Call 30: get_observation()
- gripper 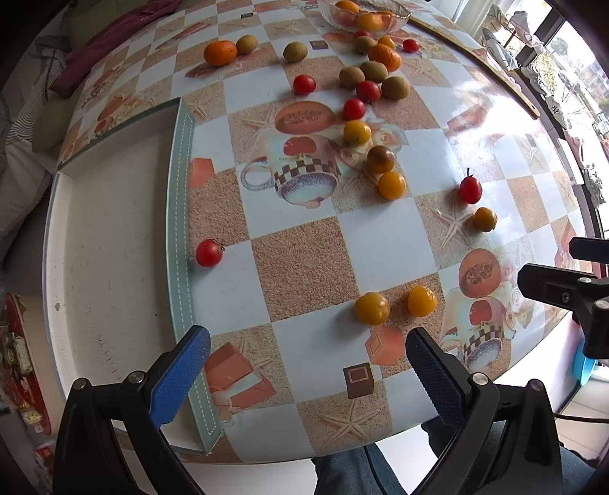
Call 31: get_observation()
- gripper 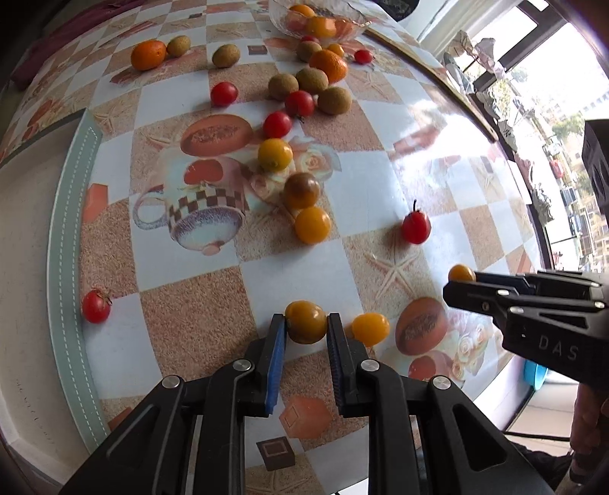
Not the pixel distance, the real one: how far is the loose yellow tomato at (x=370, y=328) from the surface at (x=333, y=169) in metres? 0.109
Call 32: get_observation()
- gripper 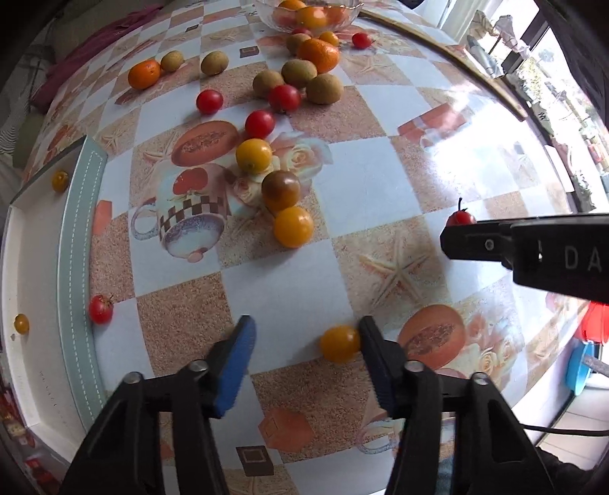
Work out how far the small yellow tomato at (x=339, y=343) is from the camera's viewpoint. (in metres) 0.110
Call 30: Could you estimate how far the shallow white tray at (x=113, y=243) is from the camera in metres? 0.164
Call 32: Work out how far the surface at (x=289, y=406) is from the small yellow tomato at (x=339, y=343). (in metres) 0.049
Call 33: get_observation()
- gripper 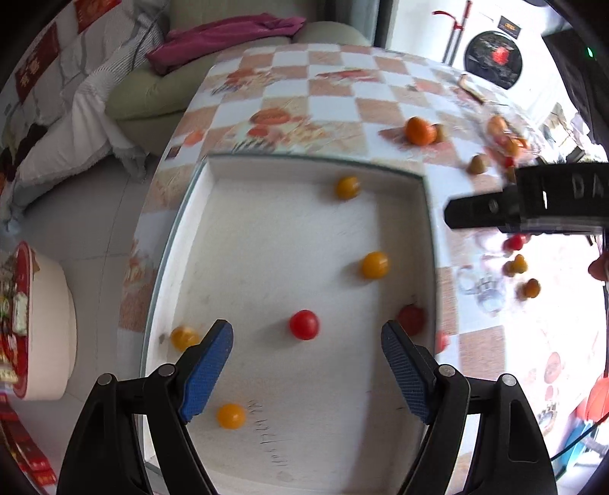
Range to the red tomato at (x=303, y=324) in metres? 0.157
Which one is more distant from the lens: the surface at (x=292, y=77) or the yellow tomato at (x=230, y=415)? surface at (x=292, y=77)
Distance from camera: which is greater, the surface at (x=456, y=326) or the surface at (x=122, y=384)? surface at (x=456, y=326)
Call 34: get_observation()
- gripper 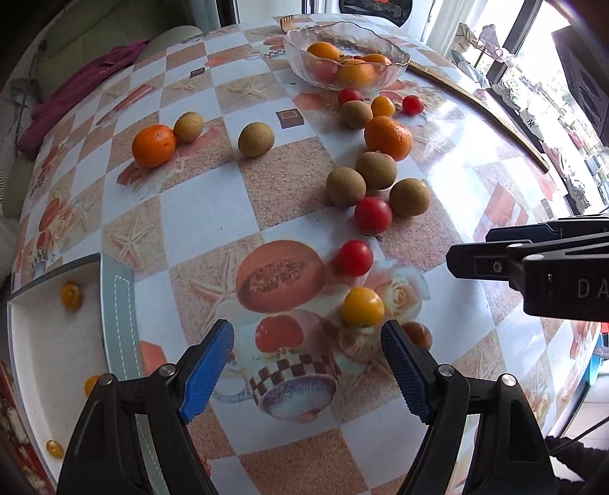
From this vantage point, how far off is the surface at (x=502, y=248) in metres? 0.078
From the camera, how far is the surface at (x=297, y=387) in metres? 0.116
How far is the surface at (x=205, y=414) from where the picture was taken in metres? 0.108
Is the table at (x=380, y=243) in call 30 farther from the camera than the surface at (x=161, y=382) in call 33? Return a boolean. True
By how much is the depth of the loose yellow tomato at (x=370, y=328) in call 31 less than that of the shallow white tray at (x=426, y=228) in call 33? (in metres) 0.046
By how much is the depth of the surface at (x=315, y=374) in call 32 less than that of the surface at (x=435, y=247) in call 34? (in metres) 0.024
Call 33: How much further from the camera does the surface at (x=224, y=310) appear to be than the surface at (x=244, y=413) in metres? 0.032
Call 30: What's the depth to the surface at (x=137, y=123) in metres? 0.156
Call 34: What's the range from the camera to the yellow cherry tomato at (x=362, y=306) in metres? 0.112
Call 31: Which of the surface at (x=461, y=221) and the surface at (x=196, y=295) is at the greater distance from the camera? surface at (x=461, y=221)
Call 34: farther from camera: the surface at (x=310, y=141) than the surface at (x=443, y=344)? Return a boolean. True
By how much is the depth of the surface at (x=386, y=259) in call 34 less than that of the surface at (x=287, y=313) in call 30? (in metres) 0.022
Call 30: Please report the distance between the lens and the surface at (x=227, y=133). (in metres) 0.179
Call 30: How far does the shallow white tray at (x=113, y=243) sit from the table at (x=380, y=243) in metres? 0.233
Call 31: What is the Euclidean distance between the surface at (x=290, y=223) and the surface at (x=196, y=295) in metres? 0.070
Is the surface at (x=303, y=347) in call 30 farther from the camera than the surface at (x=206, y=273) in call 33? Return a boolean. False
